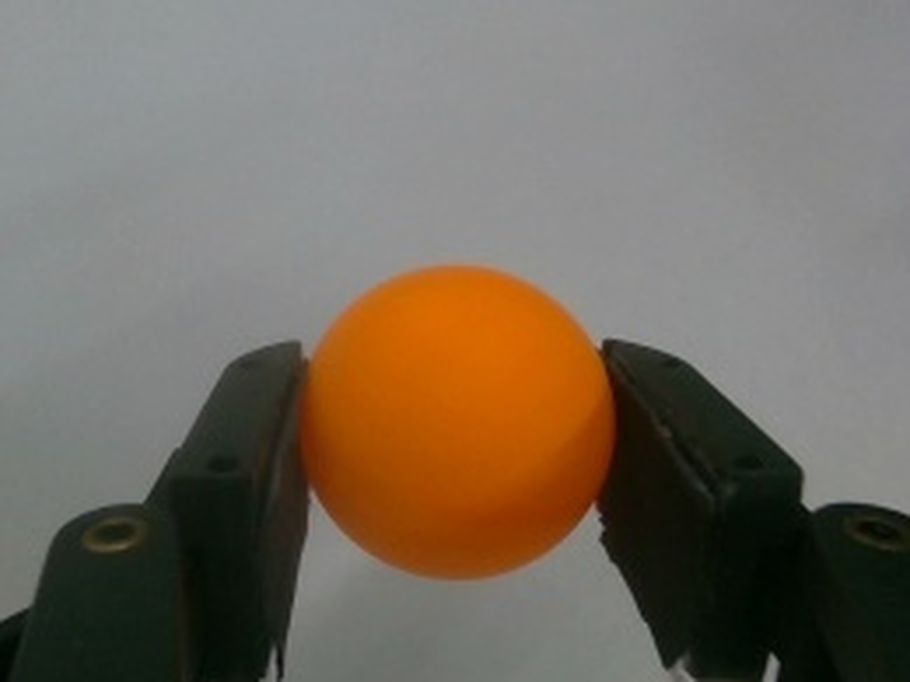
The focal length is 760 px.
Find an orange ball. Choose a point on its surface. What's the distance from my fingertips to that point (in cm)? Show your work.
Where the fingertips would meet: at (443, 407), depth ≈ 11.4 cm
Orange ball: at (456, 407), depth ≈ 7.1 cm
Forward = object depth − fingertip depth = 7.1 − 11.4 = -4.3 cm
Right of the fingertips ≈ -0.2 cm
Down from the fingertips ≈ -0.3 cm
Distance = √(forward² + right² + down²) = √((-4.3)² + (-0.2)² + (-0.3)²) = 4.3 cm
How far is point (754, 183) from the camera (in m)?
0.29
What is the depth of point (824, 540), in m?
0.07
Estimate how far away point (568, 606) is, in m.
0.19
